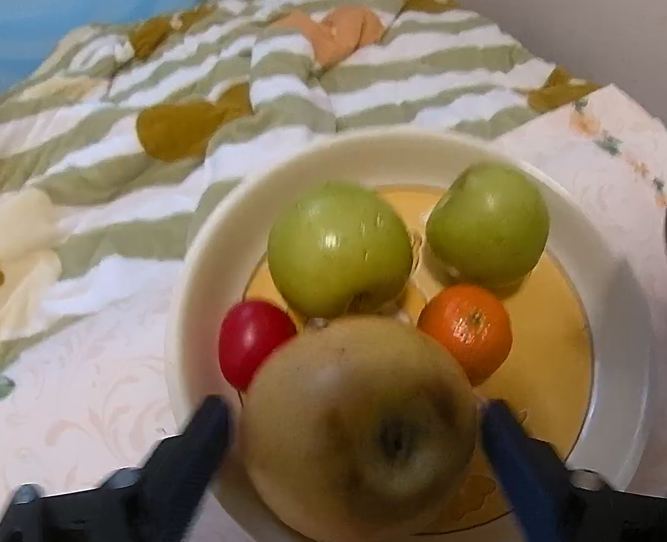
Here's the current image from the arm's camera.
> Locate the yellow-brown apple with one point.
<360, 428>
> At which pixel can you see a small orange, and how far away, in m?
<464, 323>, 0.127 m
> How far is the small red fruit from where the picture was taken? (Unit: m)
0.131 m.
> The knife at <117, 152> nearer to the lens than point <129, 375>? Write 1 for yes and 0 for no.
Not in the image.
